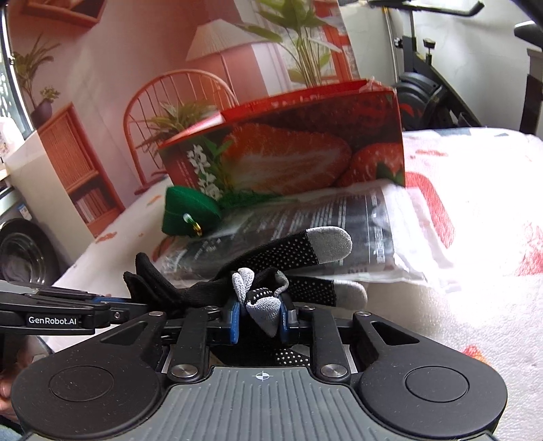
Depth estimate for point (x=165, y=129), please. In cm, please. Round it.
78 cm, roughly.

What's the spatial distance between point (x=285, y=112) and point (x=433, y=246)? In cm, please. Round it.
Around 19 cm, point to point.

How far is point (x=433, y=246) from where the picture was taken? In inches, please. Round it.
The depth is 7 in.

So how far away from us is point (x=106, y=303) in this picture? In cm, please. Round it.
I'd say 16 cm.

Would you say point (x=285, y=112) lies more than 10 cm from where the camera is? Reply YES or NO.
YES

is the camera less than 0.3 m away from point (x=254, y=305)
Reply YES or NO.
YES

